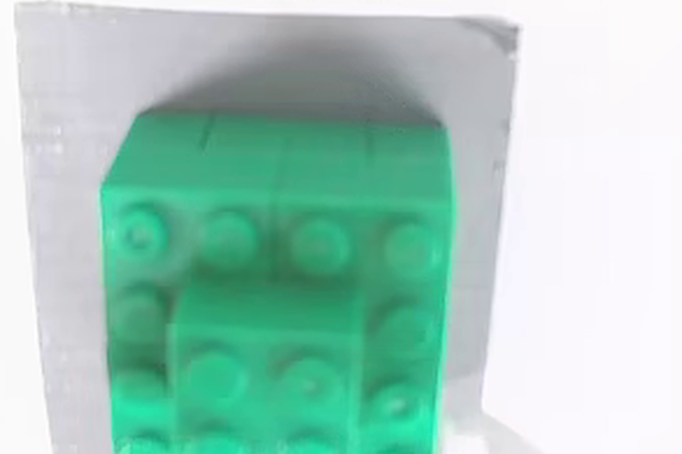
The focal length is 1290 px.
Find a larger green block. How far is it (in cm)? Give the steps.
Position in the image: (278, 250)
Opposite edges: (107, 293), (446, 312)
Apparent span = sqrt((446 - 107)^2 + (312 - 293)^2) = 340 px
Real span ≈ 3.1 cm
Distance from the camera = focal length * real span / apparent span = 1290 * 3.1 / 340 = 11.8 cm
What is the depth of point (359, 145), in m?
0.123
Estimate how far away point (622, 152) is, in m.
0.131
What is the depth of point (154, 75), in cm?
12.8
